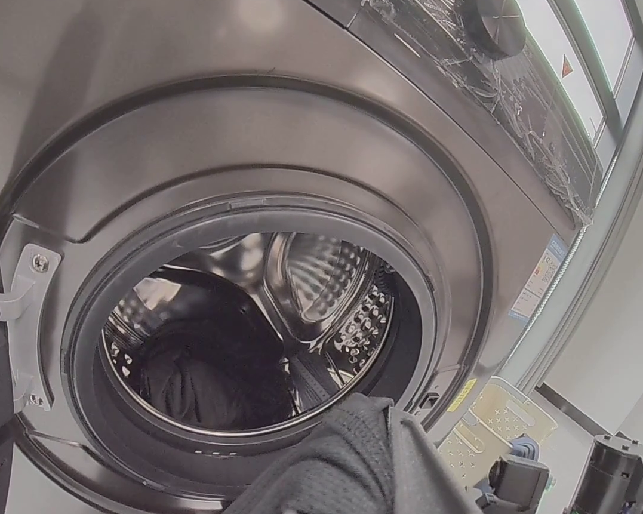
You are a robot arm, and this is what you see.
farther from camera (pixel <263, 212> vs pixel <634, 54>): Pixel <634, 54>
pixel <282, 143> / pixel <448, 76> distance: 11.8cm
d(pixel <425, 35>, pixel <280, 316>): 50.2cm
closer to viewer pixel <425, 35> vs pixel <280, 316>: Pixel <425, 35>
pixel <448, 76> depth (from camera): 17.6cm
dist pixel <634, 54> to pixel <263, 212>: 292.2cm
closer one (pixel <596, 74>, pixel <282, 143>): Pixel <282, 143>
